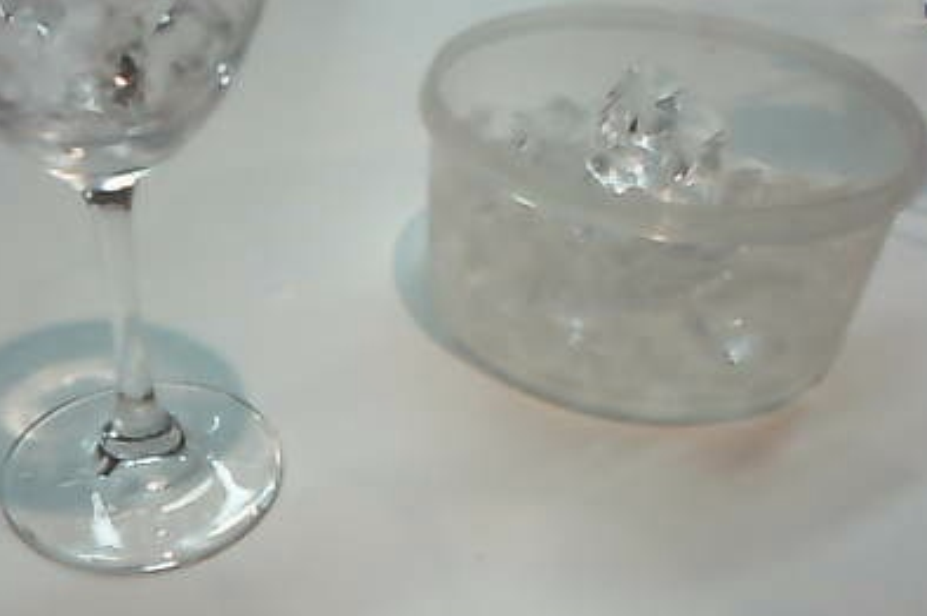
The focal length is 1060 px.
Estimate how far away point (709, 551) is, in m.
0.281
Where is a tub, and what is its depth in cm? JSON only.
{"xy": [671, 222], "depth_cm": 28.0}
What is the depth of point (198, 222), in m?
0.399
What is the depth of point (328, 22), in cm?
56.8
